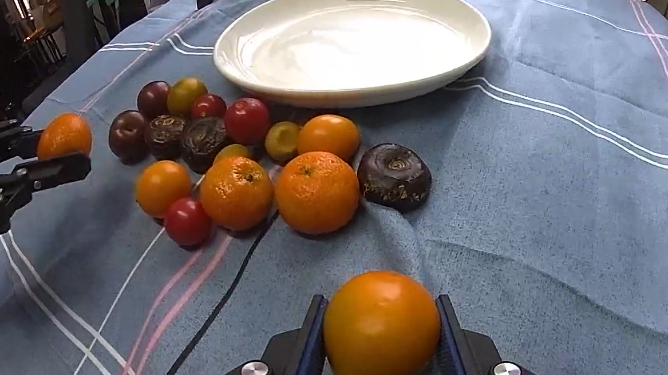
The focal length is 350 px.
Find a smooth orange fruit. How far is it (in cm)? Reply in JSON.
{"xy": [382, 333], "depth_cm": 9.8}
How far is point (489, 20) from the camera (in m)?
0.36
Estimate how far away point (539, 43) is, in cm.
32.8
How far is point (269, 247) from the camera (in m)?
0.19
